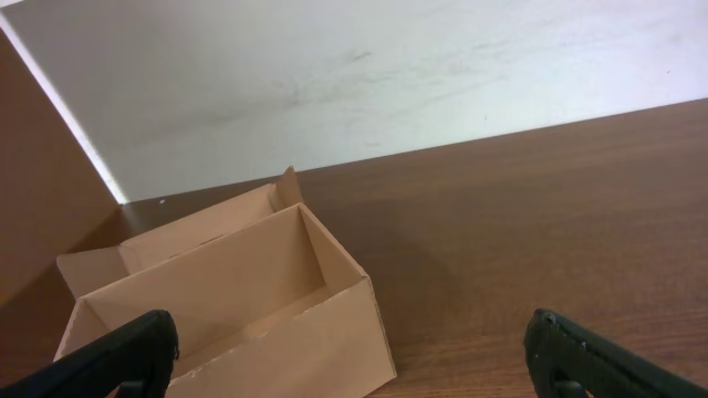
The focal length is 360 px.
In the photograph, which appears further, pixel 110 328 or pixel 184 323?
pixel 184 323

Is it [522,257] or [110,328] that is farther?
[522,257]

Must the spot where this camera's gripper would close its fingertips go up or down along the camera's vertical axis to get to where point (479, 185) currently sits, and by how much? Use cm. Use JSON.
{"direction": "up", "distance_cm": 5.4}

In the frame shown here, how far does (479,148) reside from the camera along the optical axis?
56.9cm

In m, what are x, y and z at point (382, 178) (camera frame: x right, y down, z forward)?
(0.040, -0.034, 0.559)

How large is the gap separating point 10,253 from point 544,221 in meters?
0.73

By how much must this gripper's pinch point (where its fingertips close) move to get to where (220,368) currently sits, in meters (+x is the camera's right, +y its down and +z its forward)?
(-0.073, 0.058, 0.100)

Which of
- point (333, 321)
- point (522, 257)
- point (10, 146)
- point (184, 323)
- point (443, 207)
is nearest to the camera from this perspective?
point (333, 321)

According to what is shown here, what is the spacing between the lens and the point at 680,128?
0.48m

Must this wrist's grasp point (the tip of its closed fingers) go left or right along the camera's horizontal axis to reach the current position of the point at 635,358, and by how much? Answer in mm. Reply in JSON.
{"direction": "right", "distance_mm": 54}

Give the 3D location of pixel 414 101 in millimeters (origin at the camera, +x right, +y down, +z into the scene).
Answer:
(94, -161, 582)

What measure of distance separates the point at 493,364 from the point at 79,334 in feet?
0.98

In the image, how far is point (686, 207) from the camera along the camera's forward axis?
350 millimetres

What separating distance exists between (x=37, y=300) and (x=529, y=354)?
0.63 m

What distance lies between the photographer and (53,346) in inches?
15.46

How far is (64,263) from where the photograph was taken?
0.29 m

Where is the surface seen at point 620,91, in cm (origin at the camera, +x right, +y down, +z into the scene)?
(40.6, -16.8, 54.7)

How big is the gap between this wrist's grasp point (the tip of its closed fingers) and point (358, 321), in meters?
0.13

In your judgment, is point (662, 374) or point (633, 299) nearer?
point (662, 374)

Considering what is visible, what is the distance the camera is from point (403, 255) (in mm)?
387

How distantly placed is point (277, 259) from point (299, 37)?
14.58 inches

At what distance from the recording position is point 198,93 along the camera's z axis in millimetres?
605

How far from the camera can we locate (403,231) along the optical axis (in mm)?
425

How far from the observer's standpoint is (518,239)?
1.204ft

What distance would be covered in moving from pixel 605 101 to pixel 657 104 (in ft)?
0.26

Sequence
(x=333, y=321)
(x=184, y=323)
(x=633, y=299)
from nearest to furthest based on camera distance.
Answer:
(x=333, y=321)
(x=633, y=299)
(x=184, y=323)

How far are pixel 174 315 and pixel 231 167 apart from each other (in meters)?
0.40
